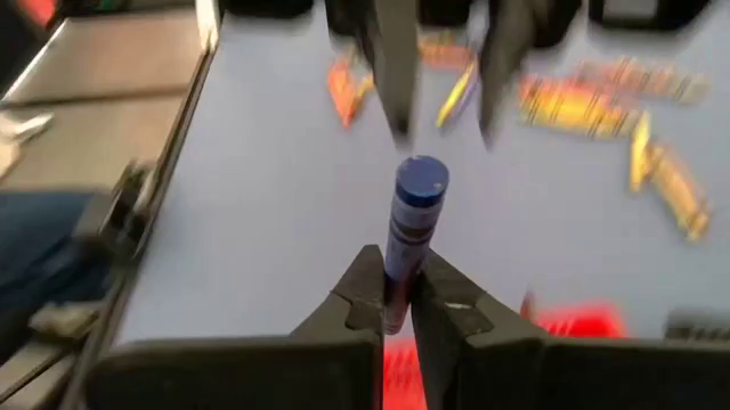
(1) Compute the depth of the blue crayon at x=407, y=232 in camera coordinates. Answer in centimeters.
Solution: 7.2 cm
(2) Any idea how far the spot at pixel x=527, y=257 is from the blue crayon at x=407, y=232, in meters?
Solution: 0.266 m
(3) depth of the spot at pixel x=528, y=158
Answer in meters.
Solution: 0.362 m
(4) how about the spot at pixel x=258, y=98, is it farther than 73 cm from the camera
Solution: No
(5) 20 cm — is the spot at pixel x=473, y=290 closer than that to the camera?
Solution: Yes
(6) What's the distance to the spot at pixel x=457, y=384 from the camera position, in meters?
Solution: 0.065 m
